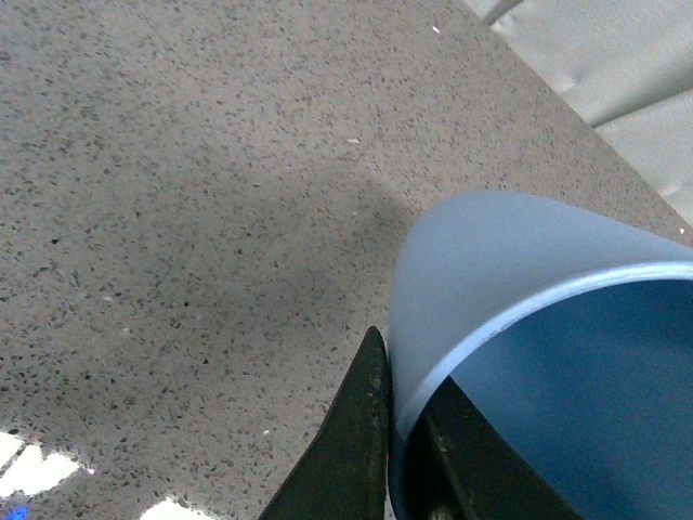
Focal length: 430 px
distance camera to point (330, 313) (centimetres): 22.0
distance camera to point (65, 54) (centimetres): 18.9
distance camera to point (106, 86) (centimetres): 19.3
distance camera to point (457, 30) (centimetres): 30.5
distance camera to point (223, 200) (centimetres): 20.6
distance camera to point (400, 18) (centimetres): 28.3
